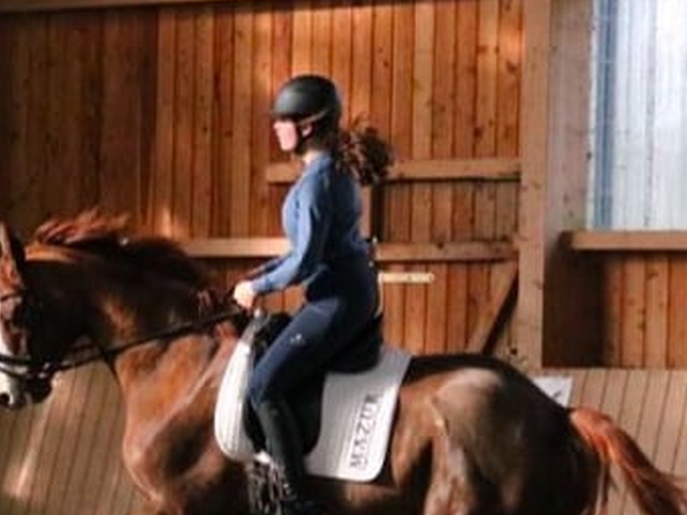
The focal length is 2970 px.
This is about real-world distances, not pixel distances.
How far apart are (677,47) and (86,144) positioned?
318 centimetres

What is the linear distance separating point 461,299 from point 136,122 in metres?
2.06

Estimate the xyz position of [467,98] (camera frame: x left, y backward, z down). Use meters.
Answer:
(-0.54, -12.96, -0.69)

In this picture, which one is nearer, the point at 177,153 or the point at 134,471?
the point at 134,471

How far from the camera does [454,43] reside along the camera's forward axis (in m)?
13.0

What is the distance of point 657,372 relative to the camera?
12.0m

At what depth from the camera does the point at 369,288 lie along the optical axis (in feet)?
32.2

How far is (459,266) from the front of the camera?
1293cm

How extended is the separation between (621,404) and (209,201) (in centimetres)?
263

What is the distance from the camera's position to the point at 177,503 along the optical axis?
9990 mm

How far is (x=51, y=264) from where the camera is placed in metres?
10.3

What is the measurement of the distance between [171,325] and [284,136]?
0.97m

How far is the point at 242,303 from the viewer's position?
9.71 m

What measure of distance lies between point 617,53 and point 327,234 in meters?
3.43

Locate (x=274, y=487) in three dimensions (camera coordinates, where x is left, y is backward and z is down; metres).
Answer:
(0.23, -9.83, 0.76)

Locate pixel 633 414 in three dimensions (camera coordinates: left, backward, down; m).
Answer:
(-1.17, -12.01, 0.63)

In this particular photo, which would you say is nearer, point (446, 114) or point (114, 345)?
point (114, 345)

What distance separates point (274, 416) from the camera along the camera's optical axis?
9.75 meters

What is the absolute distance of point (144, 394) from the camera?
10.2 meters

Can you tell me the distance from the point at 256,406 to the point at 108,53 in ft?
15.5

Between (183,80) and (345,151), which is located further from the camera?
(183,80)
